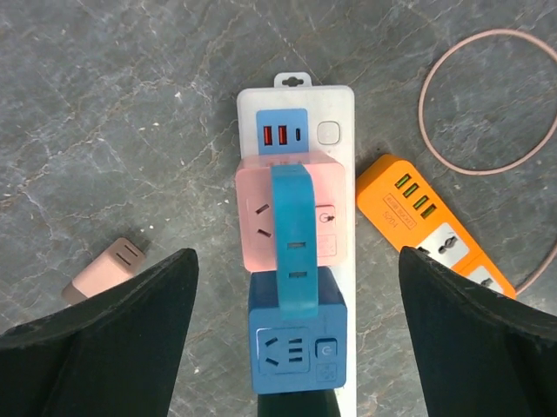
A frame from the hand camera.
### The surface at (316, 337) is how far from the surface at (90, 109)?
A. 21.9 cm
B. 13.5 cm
A

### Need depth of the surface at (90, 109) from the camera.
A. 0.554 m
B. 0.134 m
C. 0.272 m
C

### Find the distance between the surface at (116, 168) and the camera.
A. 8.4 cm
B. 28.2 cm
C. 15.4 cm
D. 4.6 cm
B

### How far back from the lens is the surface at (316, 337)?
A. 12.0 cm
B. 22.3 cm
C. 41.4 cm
B

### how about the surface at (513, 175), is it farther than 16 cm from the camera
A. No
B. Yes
B

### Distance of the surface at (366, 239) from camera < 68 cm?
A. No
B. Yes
B

